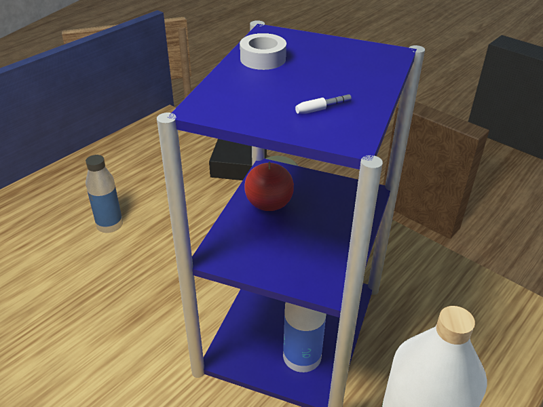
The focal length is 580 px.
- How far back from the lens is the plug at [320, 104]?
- 55.3 cm
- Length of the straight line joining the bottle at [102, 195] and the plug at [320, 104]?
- 55.0 cm
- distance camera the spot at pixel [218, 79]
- 60.8 cm
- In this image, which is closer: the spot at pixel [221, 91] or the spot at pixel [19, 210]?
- the spot at pixel [221, 91]
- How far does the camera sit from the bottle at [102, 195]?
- 98.3 cm
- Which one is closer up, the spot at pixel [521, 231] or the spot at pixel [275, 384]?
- the spot at pixel [275, 384]
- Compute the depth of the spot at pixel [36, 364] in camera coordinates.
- 82.5 cm
